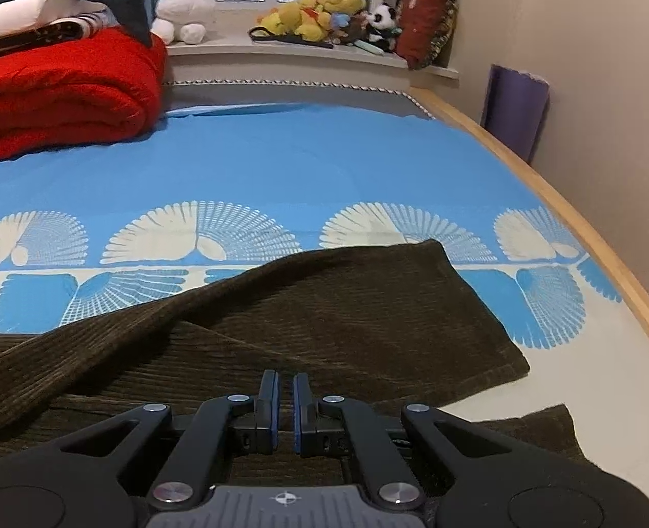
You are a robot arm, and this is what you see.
Is the spot at pixel 311,9 nearer the camera than the spot at pixel 515,343, or is it the reverse?
A) the spot at pixel 515,343
B) the spot at pixel 311,9

A

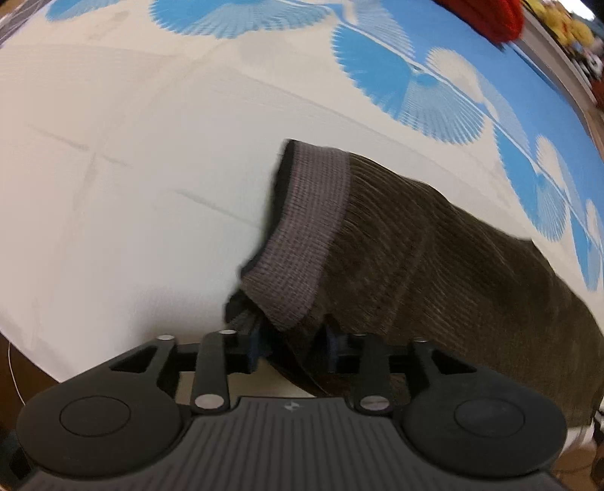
Is the spot at pixel 333,401 nearer the camera than the spot at pixel 147,217, or is it the reverse?
A) the spot at pixel 147,217
B) the spot at pixel 333,401

B

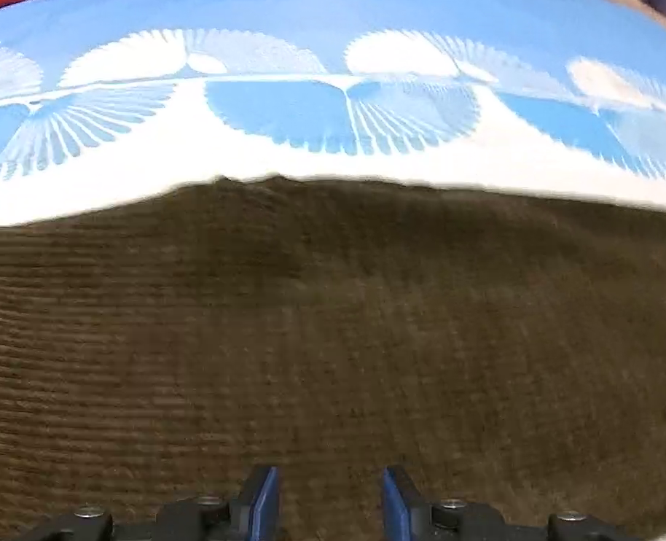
Is the spot at pixel 643,333 nearer the camera than the spot at pixel 166,152, or is it the reverse?
A) the spot at pixel 643,333
B) the spot at pixel 166,152

A

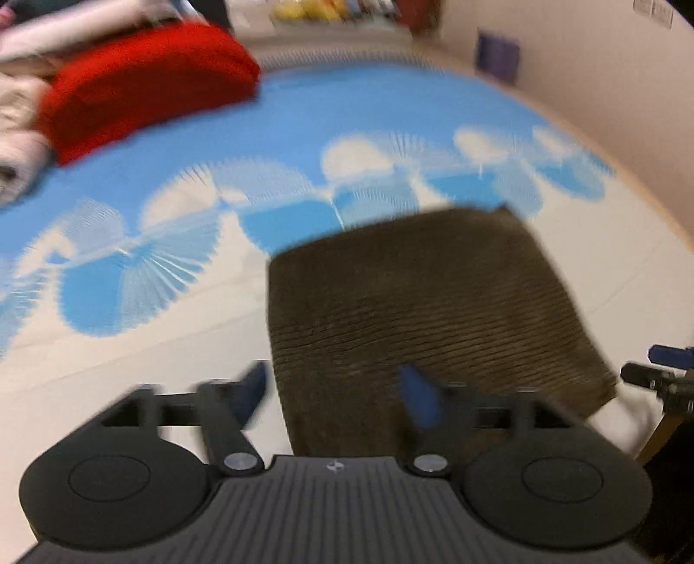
Is the spot at pixel 320,254 nearer the camera than the spot at pixel 283,17, or is it the reverse?
A) the spot at pixel 320,254
B) the spot at pixel 283,17

A

